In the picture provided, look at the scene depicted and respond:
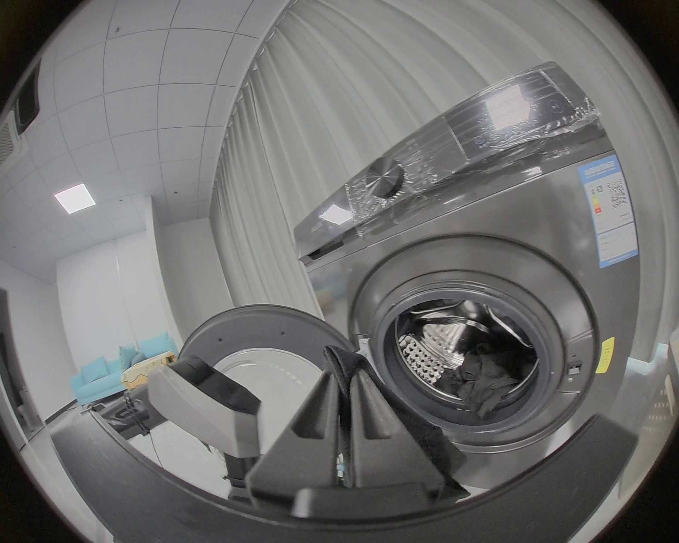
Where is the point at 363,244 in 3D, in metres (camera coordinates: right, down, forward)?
(0.041, -0.048, 0.315)

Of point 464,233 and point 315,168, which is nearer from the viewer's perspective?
point 464,233

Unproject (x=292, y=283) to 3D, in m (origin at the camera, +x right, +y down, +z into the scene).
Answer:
(-0.364, 0.091, 1.387)

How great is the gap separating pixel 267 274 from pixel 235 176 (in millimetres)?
1264

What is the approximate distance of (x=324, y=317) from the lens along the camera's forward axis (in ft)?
1.538

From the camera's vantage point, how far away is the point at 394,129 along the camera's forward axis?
610 mm

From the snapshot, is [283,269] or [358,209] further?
[283,269]

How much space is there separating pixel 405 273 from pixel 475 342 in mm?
426

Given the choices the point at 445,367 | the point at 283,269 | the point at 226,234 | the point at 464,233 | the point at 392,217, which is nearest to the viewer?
the point at 464,233

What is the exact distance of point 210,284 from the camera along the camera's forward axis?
10.844ft

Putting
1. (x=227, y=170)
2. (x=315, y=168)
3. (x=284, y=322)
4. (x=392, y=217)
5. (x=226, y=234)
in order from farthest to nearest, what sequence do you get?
(x=226, y=234), (x=227, y=170), (x=315, y=168), (x=284, y=322), (x=392, y=217)

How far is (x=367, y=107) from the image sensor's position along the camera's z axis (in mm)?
633

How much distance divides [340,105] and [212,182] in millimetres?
3197

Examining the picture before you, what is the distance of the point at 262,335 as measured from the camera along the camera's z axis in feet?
1.094

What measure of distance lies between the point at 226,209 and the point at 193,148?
3.397 feet

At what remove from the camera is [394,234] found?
26.8cm

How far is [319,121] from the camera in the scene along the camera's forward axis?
790 mm

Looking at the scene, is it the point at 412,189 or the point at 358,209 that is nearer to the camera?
the point at 412,189

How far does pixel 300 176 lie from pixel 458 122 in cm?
99.2

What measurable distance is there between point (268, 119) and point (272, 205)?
26.88 inches

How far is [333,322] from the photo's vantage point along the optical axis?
452 mm

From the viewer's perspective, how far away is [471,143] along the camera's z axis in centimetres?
15.6

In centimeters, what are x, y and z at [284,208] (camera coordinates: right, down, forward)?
(-38.2, -43.4, 119.6)
